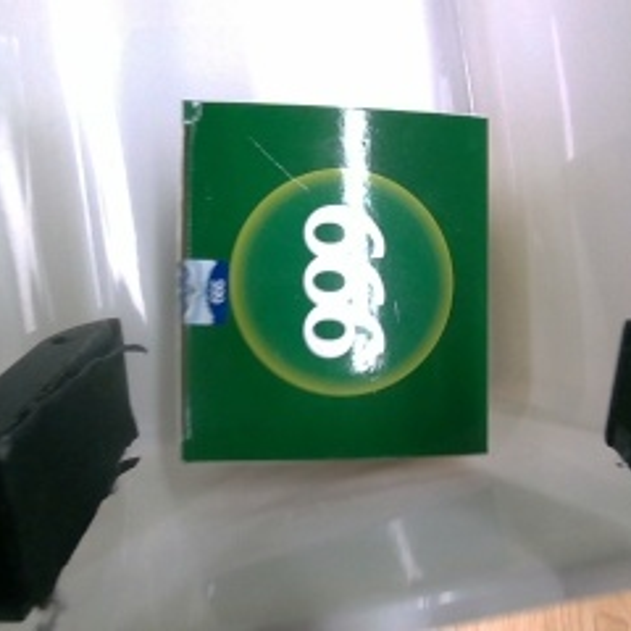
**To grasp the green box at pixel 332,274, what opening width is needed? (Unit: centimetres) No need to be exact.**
7 centimeters.

